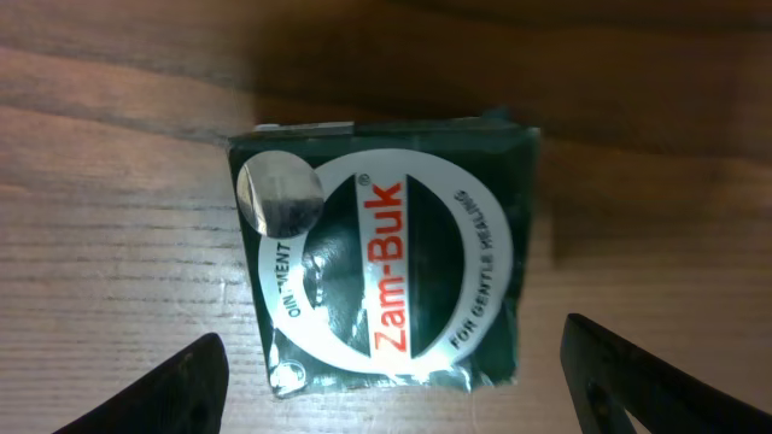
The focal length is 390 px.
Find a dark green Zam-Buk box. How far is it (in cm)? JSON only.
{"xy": [384, 205], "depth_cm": 7.7}
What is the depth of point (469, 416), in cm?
13.3
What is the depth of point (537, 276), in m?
0.115
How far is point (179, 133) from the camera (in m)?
0.098
